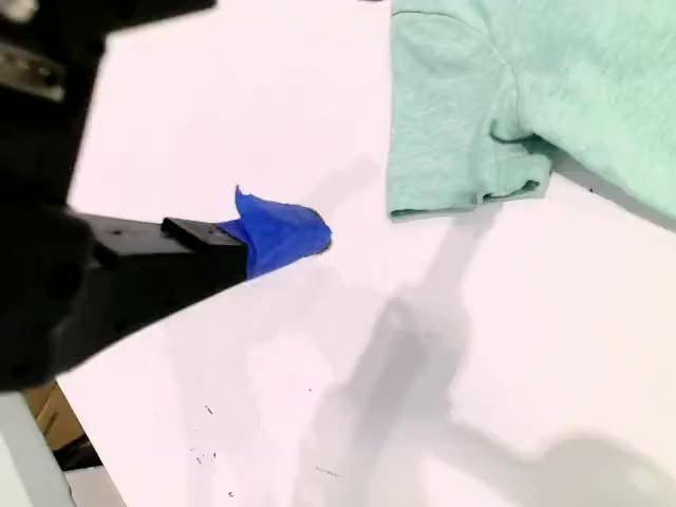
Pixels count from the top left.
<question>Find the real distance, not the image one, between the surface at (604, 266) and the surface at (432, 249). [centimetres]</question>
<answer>About 5.6 cm, straight-line.</answer>
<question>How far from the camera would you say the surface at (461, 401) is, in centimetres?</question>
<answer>Looks like 14.4 cm.</answer>
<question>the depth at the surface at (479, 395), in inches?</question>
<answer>Roughly 5.5 in from the viewpoint.</answer>
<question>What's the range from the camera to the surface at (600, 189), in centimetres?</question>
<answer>Roughly 12.5 cm from the viewpoint.</answer>
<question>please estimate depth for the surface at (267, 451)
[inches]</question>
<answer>That's 7.8 in.</answer>
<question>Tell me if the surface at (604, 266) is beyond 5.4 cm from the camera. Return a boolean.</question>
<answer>true</answer>
